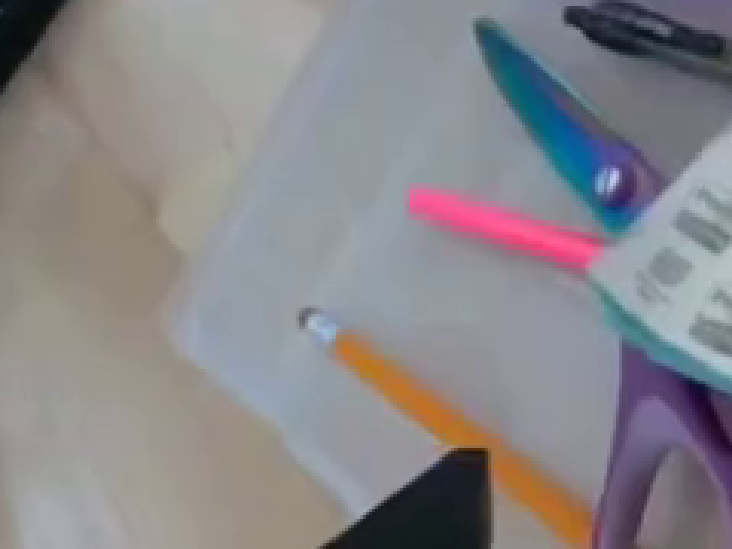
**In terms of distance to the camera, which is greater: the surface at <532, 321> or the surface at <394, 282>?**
surface at <394, 282>

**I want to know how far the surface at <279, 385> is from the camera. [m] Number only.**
0.275

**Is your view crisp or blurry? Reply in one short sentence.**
The view is rather blurry, with little fine detail.

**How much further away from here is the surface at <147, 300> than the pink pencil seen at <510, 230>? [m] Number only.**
0.118

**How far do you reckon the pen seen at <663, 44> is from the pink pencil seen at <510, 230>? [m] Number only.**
0.054

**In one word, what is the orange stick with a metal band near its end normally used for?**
Writing

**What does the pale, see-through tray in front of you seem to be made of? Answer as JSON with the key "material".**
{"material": "plastic"}

